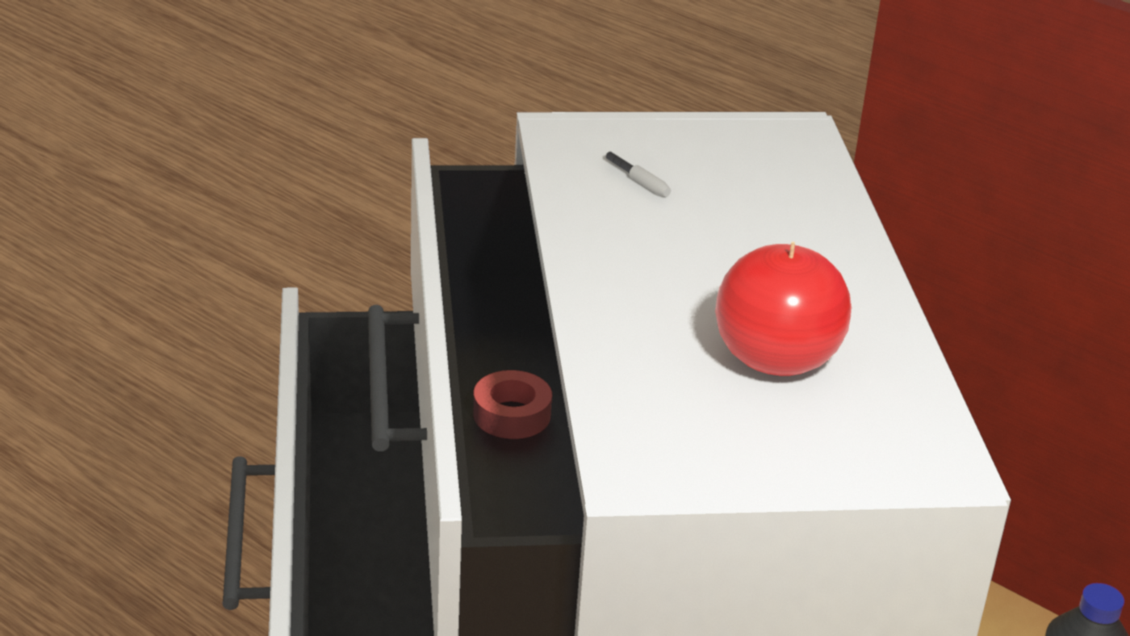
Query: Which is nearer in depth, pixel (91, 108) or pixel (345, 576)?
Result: pixel (345, 576)
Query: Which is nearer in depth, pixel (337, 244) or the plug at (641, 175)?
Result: the plug at (641, 175)
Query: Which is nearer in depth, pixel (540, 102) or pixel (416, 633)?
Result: pixel (416, 633)
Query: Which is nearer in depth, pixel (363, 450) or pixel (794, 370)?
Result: pixel (794, 370)
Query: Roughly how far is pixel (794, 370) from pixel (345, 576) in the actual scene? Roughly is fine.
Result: 0.4 m
